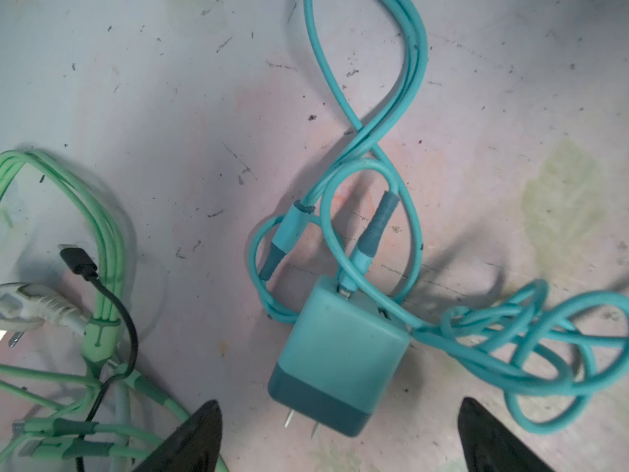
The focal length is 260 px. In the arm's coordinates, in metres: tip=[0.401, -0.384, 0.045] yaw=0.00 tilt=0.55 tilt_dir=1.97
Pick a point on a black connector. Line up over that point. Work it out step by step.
Black connector: at (77, 262)
Going straight down, the gripper lands at: (339, 403)
Error right in the image ≈ -0.147 m
Error up in the image ≈ 0.052 m
Image right, in the arm's axes = (cos(yaw), sin(yaw)) = (cos(0.00), sin(0.00)) = (1.000, 0.000)
Image up, in the arm's axes = (-sin(yaw), cos(yaw)) = (0.000, 1.000)
Move = error right * image right + error up * image up = -0.147 * (1.000, 0.000) + 0.052 * (0.000, 1.000) = (-0.147, 0.052) m
Goal = tip + move = (0.401, -0.384) + (-0.147, 0.052) = (0.254, -0.332) m
Length of the move = sqrt((-0.147)^2 + 0.052^2) = 0.156 m
Lined up already (within 0.02 m)? 0.156 >= 0.02, so no
